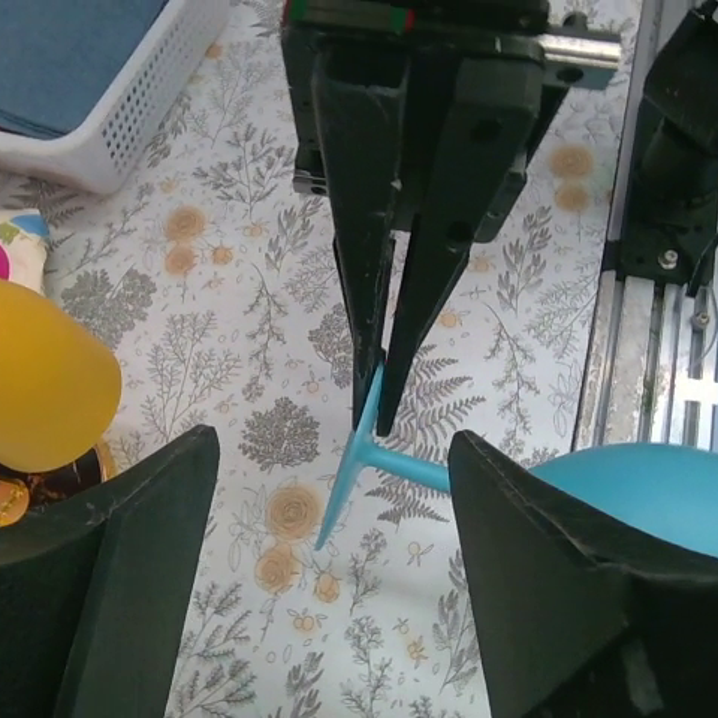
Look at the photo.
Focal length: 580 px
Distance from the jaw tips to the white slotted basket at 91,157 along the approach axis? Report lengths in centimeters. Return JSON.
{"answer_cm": 37.3}

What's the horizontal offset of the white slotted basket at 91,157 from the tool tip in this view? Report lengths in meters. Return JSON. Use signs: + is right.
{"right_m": -0.207}

